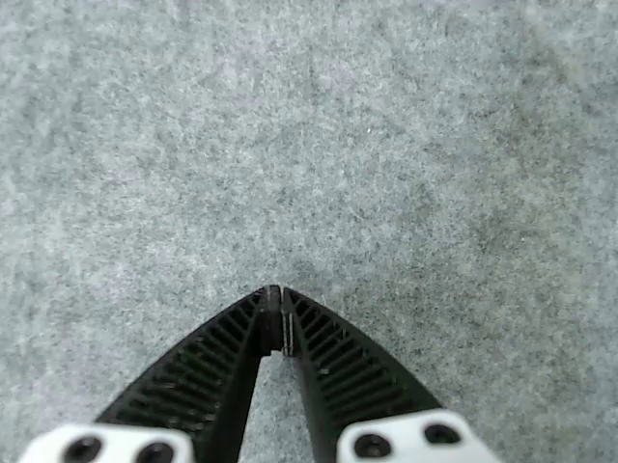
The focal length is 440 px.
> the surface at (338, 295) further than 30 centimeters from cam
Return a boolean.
false
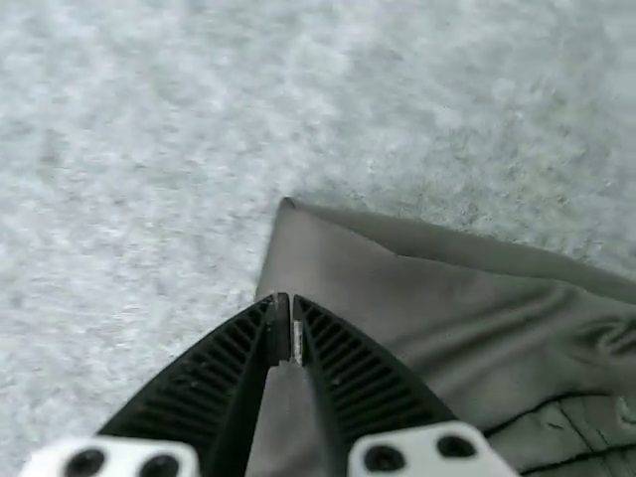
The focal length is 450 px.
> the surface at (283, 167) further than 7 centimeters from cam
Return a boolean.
true
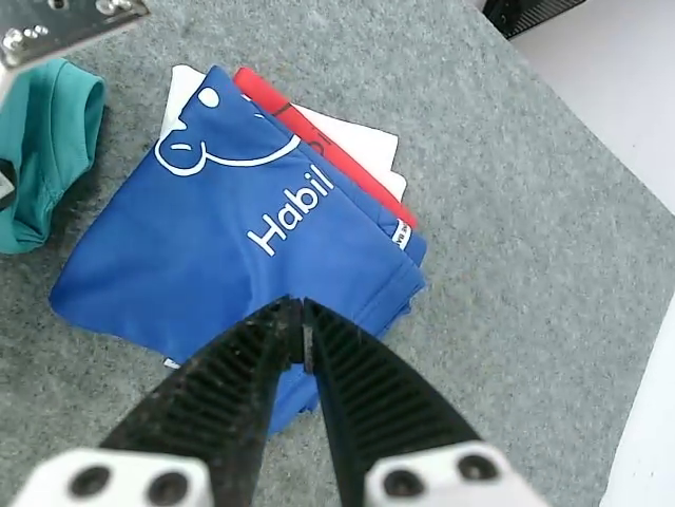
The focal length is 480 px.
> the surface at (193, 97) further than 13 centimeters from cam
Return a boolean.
true
